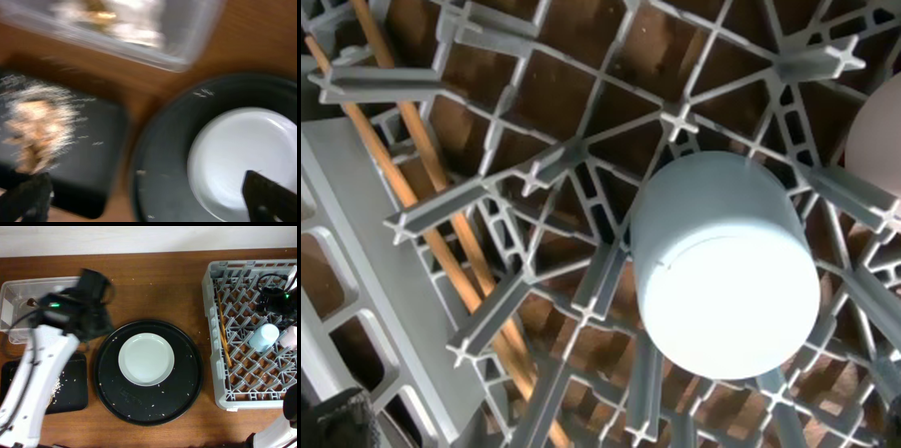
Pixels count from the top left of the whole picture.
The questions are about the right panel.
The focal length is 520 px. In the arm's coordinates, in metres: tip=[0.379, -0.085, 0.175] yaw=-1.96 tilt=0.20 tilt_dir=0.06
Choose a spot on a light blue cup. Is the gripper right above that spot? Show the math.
Light blue cup: at (731, 269)
Spot straight below the gripper: (643, 279)
Gap right in the image ~ 0.027 m
Gap up in the image ~ 0.005 m
Image right, in the arm's axes = (cos(yaw), sin(yaw)) = (cos(-1.96), sin(-1.96)) = (-0.379, -0.925)
Image up, in the arm's axes = (-sin(yaw), cos(yaw)) = (0.925, -0.379)
Move = gap right * image right + gap up * image up = 0.027 * (-0.379, -0.925) + 0.005 * (0.925, -0.379) = (-0.006, -0.027) m
Goal = tip + move = (0.379, -0.085) + (-0.006, -0.027) = (0.373, -0.112) m
Length of the move = sqrt((-0.006)**2 + (-0.027)**2) = 0.028 m
Lined up (within 0.02 m)? 0.028 >= 0.02, so no
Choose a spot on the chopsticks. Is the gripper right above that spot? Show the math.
Chopsticks: at (391, 169)
Spot straight below the gripper: (643, 279)
Gap right in the image ~ -0.128 m
Gap up in the image ~ 0.022 m
Image right, in the arm's axes = (cos(yaw), sin(yaw)) = (cos(-1.96), sin(-1.96)) = (-0.379, -0.925)
Image up, in the arm's axes = (-sin(yaw), cos(yaw)) = (0.925, -0.379)
Move = gap right * image right + gap up * image up = -0.128 * (-0.379, -0.925) + 0.022 * (0.925, -0.379) = (0.069, 0.110) m
Goal = tip + move = (0.379, -0.085) + (0.069, 0.110) = (0.448, 0.025) m
Length of the move = sqrt(0.069**2 + 0.110**2) = 0.130 m
Lined up (within 0.02 m)? 0.130 >= 0.02, so no
